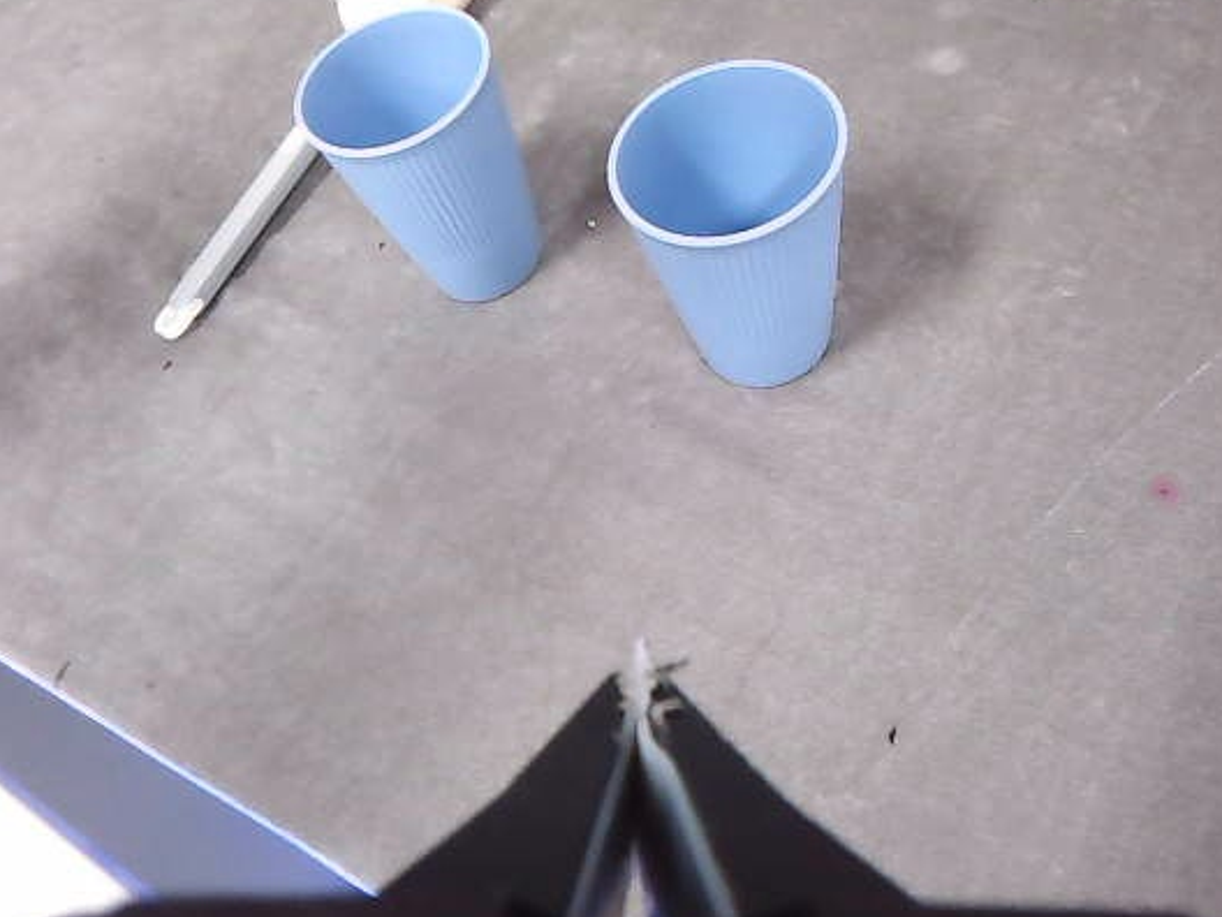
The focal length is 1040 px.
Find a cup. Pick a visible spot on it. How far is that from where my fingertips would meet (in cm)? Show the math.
Where the fingertips would meet: pixel (640, 700), depth: about 13.4 cm
Cup: pixel (399, 103), depth: about 45.2 cm
Forward = object depth - fingertip depth = 45.2 - 13.4 = 31.8 cm
Right of the fingertips: about -10.4 cm
Down from the fingertips: about -19.7 cm
Distance = sqrt(forward^2 + right^2 + down^2) = sqrt(31.8^2 + (-10.4)^2 + (-19.7)^2) = 38.8 cm
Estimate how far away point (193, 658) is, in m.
0.444
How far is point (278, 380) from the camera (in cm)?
50.3
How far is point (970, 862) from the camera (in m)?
0.338
